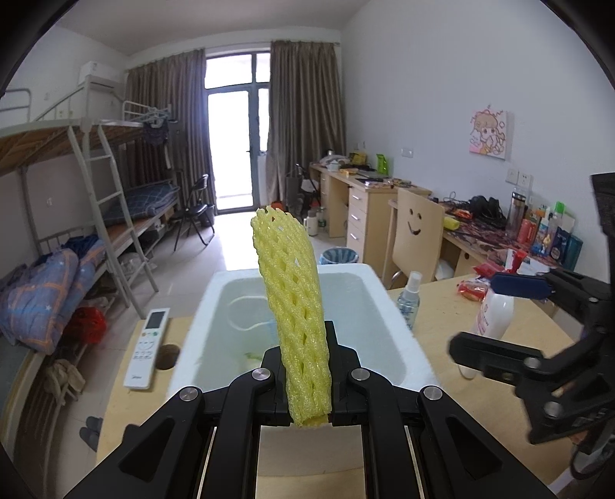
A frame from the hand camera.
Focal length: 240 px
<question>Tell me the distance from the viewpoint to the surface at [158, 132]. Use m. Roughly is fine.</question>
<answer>1.8</answer>
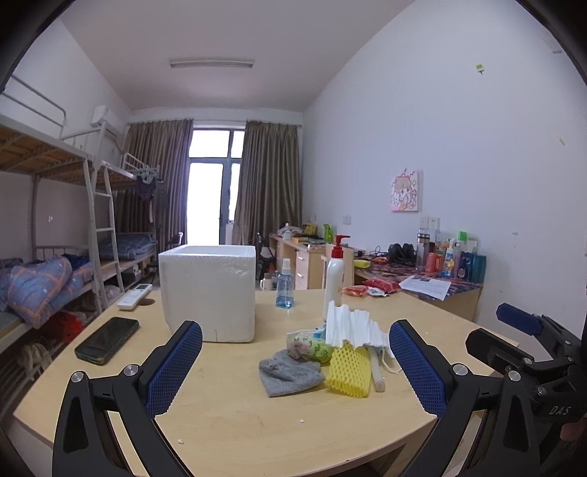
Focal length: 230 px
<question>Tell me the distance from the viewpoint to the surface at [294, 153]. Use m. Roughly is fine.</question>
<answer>3.8</answer>
